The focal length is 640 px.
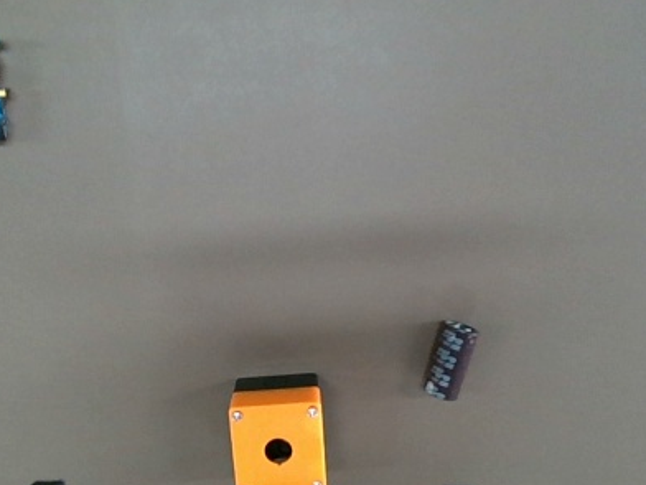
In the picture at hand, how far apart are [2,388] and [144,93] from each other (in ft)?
0.93

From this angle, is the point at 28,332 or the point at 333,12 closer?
the point at 333,12

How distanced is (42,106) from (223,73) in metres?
0.15

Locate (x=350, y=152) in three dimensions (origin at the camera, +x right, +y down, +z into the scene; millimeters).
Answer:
(21, -71, 516)

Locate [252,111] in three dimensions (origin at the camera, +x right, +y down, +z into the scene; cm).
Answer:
(-5.6, -10.3, 50.7)

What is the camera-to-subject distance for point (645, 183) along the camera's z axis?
53.2cm

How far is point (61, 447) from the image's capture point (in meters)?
0.55

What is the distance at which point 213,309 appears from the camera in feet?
1.75

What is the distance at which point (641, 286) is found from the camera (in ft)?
1.80

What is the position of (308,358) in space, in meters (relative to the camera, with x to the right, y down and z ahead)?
(-0.012, 0.100, 0.545)

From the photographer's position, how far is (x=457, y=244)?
53.4 centimetres

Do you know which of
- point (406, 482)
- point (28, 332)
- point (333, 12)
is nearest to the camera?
point (333, 12)

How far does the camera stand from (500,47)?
0.51 metres

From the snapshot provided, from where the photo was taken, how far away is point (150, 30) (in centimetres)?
49.2

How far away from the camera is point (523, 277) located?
21.31 inches

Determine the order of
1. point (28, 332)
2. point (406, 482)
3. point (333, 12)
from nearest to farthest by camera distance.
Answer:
point (333, 12), point (28, 332), point (406, 482)

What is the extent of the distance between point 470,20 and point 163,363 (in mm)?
374

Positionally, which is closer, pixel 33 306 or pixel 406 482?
pixel 33 306

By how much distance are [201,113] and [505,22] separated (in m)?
0.25

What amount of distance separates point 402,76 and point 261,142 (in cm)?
12.3

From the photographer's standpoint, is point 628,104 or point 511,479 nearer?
point 628,104

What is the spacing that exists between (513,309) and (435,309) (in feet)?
0.22

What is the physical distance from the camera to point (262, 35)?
1.631 ft
